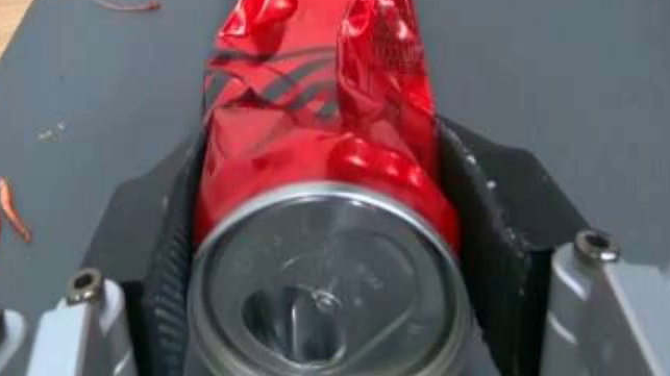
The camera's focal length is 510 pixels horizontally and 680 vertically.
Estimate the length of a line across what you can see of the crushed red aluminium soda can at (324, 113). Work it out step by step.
Actual span ≈ 5.2 cm
Edges: (209, 129), (433, 99)
Span in the image = √((433 − 209)² + (129 − 99)²) = 226 px
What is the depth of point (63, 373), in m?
0.065
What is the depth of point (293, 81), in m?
0.115
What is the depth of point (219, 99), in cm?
12.0
